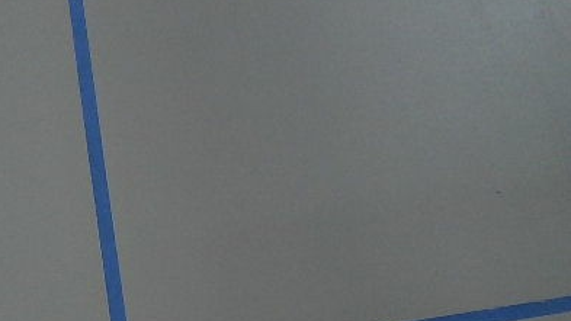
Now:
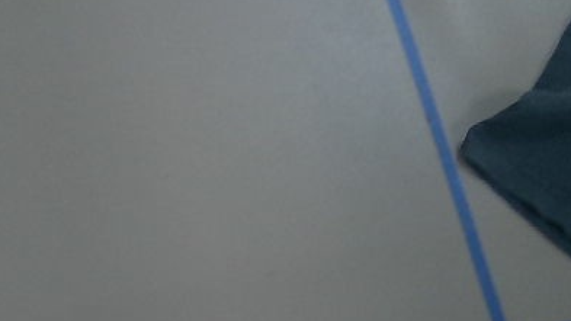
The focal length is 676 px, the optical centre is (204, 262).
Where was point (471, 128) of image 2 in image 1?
out of view
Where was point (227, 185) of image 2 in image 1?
[456, 106]
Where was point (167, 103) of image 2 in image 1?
[398, 27]
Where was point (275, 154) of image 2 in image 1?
[503, 78]
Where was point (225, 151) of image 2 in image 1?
[454, 74]
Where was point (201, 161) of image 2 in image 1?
[430, 83]
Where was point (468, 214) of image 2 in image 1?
out of view
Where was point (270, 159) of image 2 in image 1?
[499, 82]
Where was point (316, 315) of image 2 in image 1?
[542, 234]
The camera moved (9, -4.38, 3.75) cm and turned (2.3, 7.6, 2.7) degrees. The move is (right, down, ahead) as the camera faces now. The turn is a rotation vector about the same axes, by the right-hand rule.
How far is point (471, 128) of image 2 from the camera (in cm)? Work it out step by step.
Match in image 1: out of view, so can't triangulate
Depth by eye ≈ 47.8 cm
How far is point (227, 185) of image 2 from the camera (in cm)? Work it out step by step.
Match in image 1: (456, 106)
Lens distortion: small
With the camera's turn undone = (456, 106) rotated by (-2.3, -7.6, -2.7) degrees = (350, 131)
Parallax in x = 350 - 227 = 123 px
Pixels from centre = 350 - 204 = 146 px
Depth = (focal length × move right - pixels from centre × move ahead) / parallax = (676 × 9 - 146 × 3.75) / 123 = (6084 - 547.5) / 123 = 5536.5 / 123 = 45.0 cm
